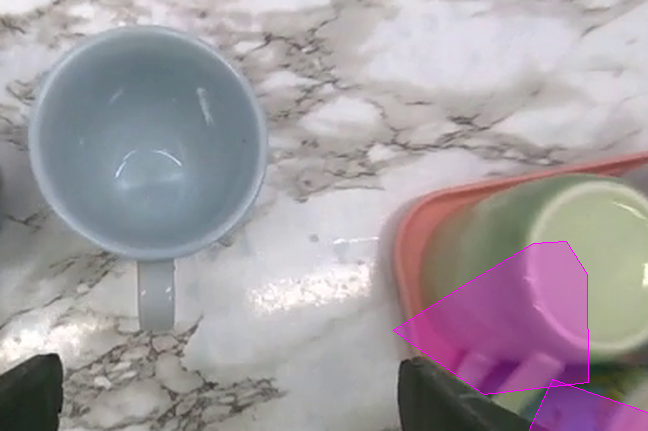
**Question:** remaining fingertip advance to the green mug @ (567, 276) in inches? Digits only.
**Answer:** 3.7

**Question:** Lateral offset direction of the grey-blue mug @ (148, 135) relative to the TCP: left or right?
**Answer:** left

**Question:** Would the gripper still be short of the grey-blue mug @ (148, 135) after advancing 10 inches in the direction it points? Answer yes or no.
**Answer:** no

